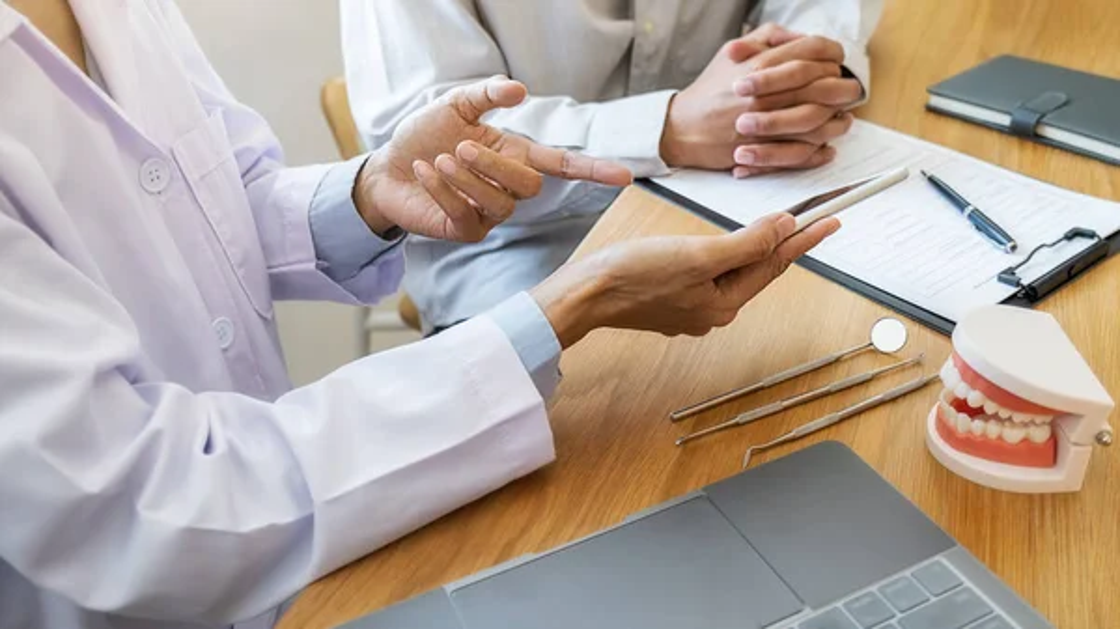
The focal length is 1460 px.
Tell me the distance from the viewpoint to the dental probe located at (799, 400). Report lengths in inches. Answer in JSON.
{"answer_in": 34.9}

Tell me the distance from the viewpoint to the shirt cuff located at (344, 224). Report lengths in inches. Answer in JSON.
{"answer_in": 43.8}

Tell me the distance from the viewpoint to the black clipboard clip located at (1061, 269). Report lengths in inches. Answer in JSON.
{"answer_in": 37.7}

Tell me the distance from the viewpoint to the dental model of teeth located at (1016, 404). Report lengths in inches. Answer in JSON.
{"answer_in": 31.9}

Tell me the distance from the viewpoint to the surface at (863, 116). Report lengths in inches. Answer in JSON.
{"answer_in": 46.9}

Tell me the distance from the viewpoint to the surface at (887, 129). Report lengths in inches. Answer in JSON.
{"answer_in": 45.7}

